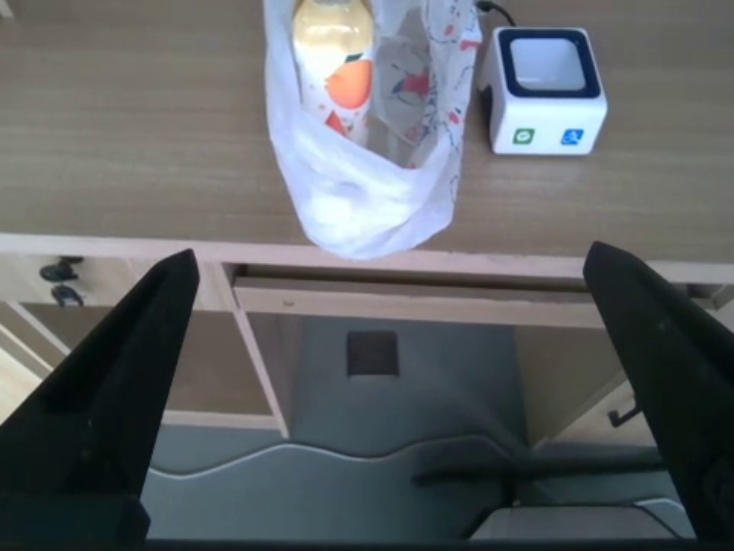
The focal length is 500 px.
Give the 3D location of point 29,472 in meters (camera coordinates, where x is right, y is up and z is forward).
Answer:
(-0.048, -0.028, 0.069)

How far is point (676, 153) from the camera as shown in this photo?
498 mm

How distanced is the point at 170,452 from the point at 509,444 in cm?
66.9

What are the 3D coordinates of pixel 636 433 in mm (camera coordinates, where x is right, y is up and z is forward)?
(434, -257, 848)

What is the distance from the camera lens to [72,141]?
47.5 centimetres

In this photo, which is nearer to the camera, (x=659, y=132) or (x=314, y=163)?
(x=314, y=163)

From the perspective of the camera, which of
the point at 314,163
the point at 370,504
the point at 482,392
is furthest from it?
the point at 482,392

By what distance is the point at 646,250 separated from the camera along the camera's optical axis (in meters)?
0.43

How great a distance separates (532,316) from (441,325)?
64.5 cm

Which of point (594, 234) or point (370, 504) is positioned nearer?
point (594, 234)

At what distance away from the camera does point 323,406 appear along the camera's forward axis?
3.440ft

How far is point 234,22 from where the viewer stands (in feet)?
1.97

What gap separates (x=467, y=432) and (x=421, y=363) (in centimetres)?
17.0

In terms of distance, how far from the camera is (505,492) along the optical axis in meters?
0.97

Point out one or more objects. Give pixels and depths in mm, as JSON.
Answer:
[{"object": "scanner", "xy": [552, 89], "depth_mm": 454}, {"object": "bag", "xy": [366, 184], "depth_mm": 333}]

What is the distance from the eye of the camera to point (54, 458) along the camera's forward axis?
7.2 centimetres

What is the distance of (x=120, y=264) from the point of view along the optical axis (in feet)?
1.52

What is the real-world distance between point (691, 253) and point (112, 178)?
19.55 inches
